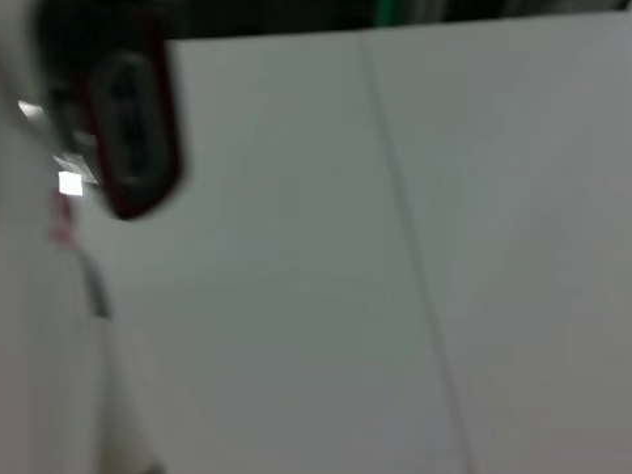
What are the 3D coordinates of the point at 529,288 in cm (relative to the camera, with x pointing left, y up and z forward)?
(-24.7, -6.0, 92.2)

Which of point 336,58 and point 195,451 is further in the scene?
point 336,58

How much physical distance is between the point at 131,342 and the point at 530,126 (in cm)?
56.0

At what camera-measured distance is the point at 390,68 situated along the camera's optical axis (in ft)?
3.40

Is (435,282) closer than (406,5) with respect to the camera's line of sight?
Yes

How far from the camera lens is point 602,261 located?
94.4 centimetres

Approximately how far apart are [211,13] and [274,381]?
1.72 meters

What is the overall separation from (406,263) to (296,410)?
21.4 centimetres

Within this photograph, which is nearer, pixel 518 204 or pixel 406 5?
pixel 518 204

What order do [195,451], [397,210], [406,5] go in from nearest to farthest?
[195,451] → [397,210] → [406,5]

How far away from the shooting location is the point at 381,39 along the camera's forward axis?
105.4cm

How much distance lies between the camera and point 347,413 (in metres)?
0.85

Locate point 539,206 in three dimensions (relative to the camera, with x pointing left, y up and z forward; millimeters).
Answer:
(-272, 37, 969)

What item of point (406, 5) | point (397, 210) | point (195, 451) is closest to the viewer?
point (195, 451)

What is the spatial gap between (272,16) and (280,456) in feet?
5.82

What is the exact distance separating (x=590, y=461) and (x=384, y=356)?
0.24 metres

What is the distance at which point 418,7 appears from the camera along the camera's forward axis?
2.24m

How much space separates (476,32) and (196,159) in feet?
1.38

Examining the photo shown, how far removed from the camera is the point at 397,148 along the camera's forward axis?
38.85 inches

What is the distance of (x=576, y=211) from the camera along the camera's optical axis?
3.184 ft

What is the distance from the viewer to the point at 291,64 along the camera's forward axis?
1.03m

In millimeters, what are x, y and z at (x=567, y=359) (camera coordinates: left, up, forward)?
(-279, -136, 889)

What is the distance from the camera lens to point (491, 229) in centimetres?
95.1
